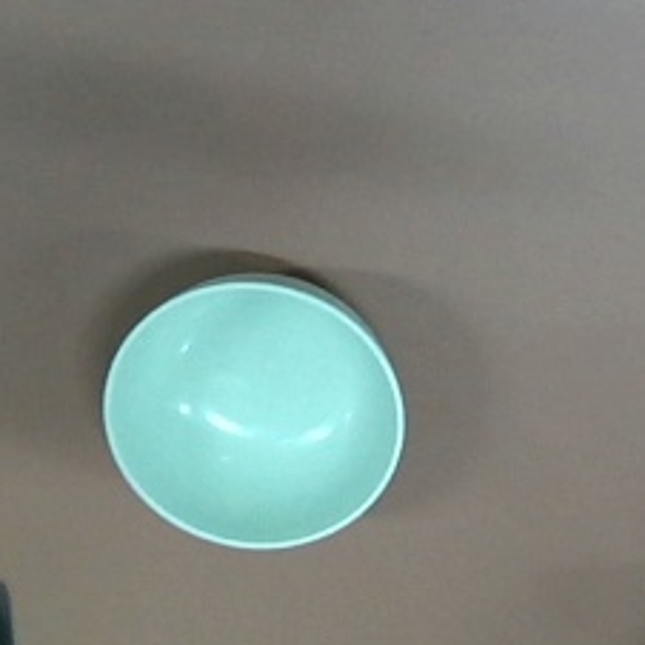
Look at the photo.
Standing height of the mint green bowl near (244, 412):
0.041 m
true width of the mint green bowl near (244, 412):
0.132 m
